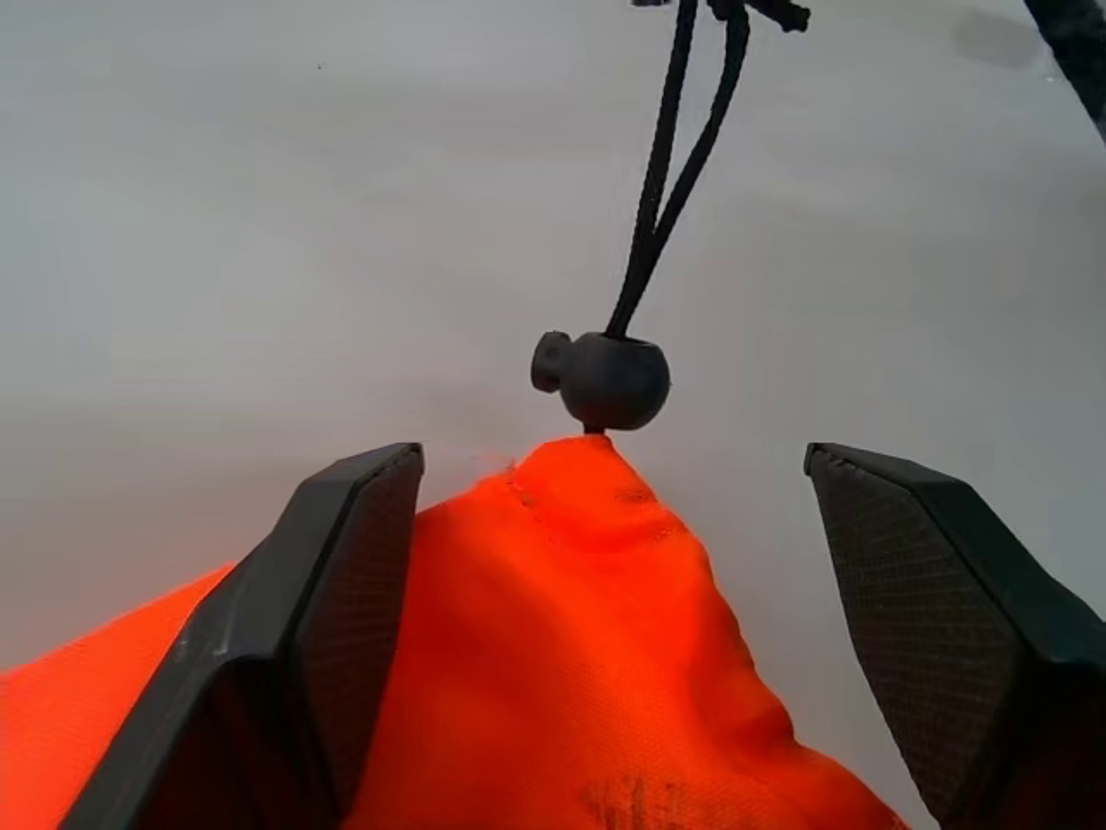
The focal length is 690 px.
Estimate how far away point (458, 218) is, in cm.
17.7
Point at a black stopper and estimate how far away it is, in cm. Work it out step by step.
Location: (612, 381)
Edge pixels: (533, 382), (669, 382)
Size in pixels = 669 - 533 = 136 px
Real size ~ 2.1 cm
Distance = focal length * real size / size in pixels = 690 * 2.1 / 136 = 10.7 cm
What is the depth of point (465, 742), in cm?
8.5
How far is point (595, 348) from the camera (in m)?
0.10
